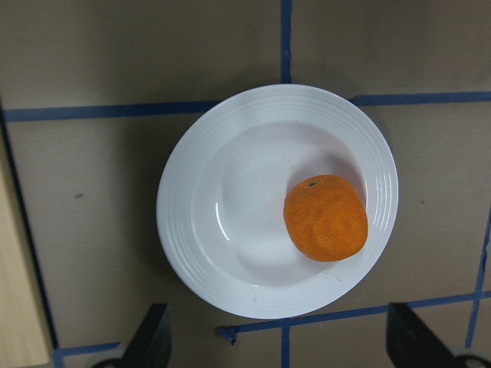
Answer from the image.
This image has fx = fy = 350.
Should you shift left or right to be lined up with the plate seen at [229, 221]? -> Hmm, left.
Determine if the end effector, advanced 36 cm along its pointing direction, would still be short of the plate seen at [229, 221]. Write 1 for yes and 0 for no. -> 0
